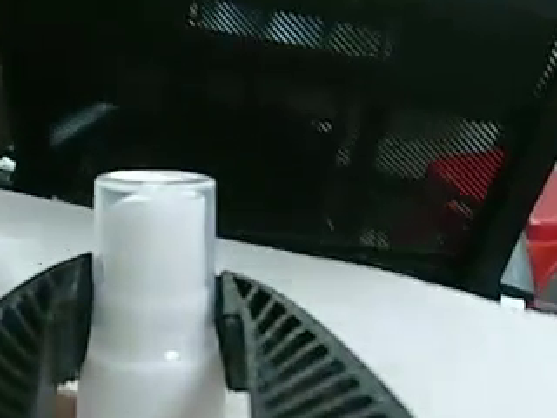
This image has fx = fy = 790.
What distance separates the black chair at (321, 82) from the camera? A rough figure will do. Around 60 cm.
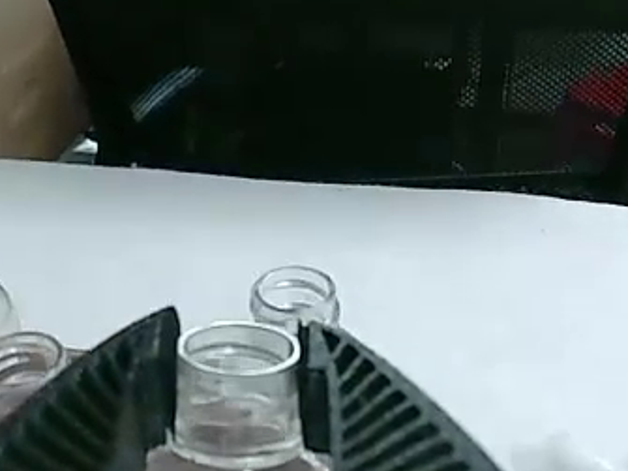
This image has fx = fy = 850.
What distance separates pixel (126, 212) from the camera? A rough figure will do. Around 47 cm.
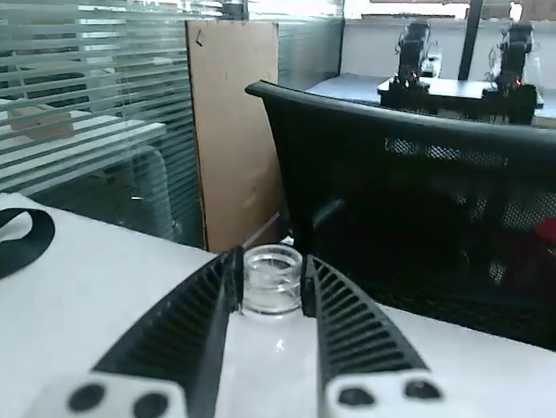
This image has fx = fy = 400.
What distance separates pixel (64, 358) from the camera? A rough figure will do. Around 36 cm.
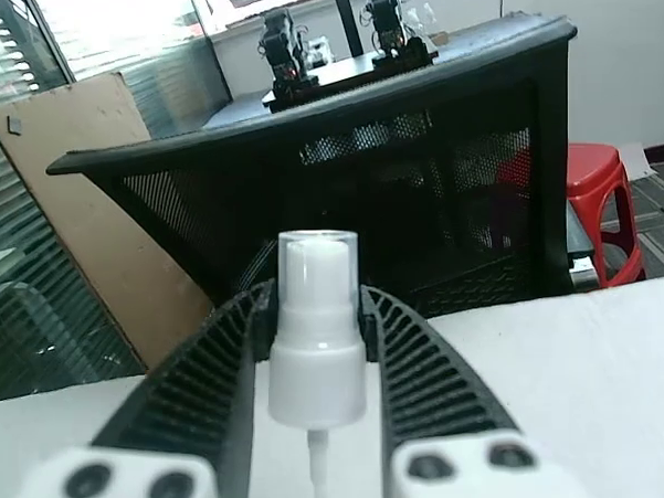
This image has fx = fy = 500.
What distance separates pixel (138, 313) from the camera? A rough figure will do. Around 98 cm.
